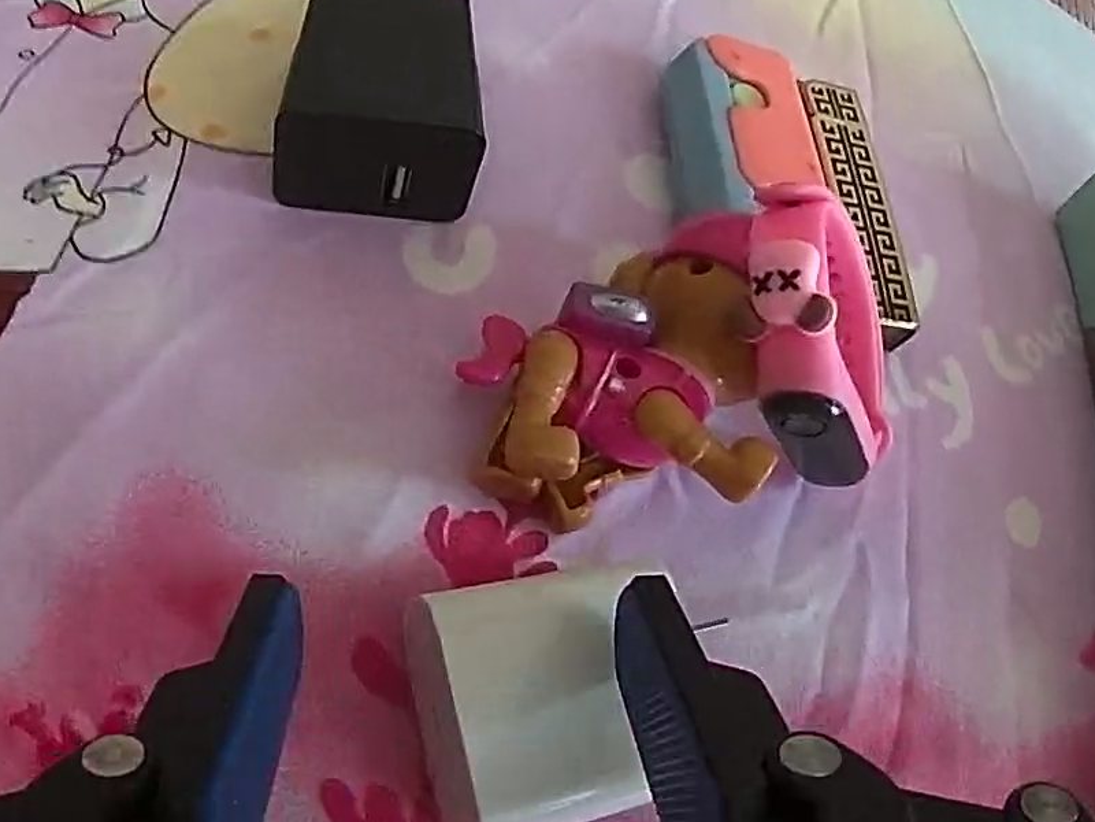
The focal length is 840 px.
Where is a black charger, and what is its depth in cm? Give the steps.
Position in the image: (379, 114)
Edge pixels: (282, 88), (482, 111)
Span in pixels = sqrt((482 - 282)**2 + (111 - 88)**2) = 201 px
Actual span ~ 4.1 cm
Distance = focal length * actual span / span in pixels = 840 * 4.1 / 201 = 17.1 cm
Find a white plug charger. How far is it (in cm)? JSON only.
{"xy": [524, 707], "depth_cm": 12.4}
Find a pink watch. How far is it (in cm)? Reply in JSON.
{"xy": [809, 344], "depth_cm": 14.0}
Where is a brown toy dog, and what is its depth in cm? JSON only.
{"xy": [620, 385], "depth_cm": 14.9}
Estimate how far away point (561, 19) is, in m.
0.22
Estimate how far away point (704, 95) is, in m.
0.20
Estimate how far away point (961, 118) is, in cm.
24.8
